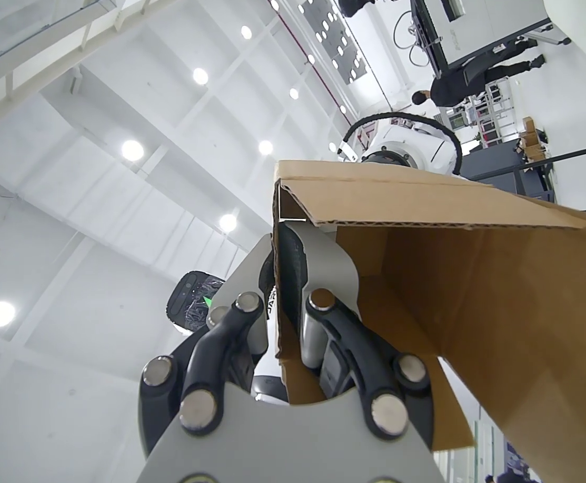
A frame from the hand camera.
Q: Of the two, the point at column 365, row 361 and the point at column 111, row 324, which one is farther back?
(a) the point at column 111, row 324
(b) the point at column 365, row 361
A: a
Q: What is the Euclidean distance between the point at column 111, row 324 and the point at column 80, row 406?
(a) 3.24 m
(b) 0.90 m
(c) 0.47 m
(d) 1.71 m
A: b
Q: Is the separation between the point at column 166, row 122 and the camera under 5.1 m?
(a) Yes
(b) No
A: a
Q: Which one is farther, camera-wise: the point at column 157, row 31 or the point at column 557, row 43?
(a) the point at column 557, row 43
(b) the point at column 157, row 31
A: b
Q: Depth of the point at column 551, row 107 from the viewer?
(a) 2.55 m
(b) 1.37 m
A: a
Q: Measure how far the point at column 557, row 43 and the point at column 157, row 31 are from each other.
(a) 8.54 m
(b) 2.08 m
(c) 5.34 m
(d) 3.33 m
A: c
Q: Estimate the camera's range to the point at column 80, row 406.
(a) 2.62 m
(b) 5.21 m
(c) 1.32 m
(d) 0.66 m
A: a
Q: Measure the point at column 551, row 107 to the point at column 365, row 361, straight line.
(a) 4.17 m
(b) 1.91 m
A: a
